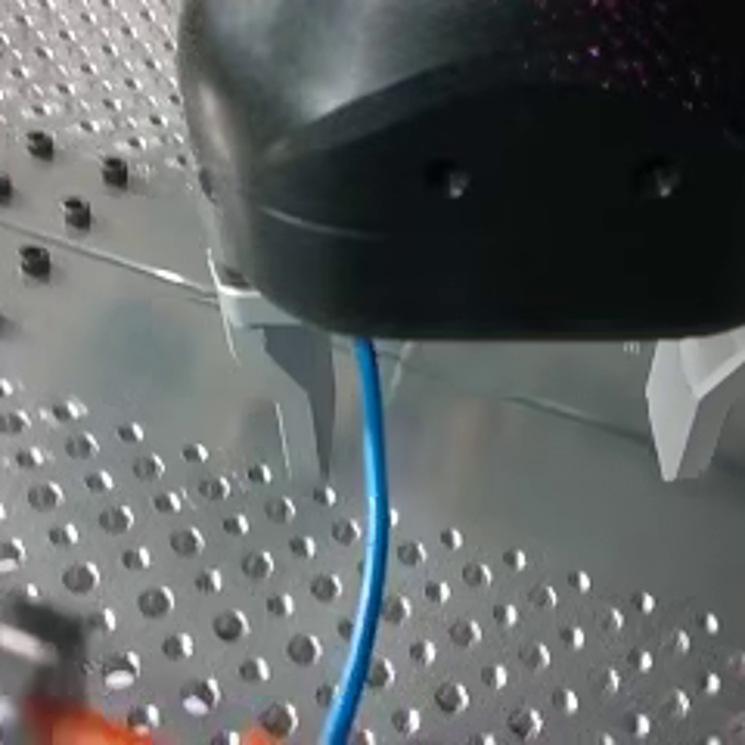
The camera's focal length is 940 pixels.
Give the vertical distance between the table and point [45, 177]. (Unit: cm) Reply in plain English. Relative to the table, the height of point [45, 177] is 0.0 cm.
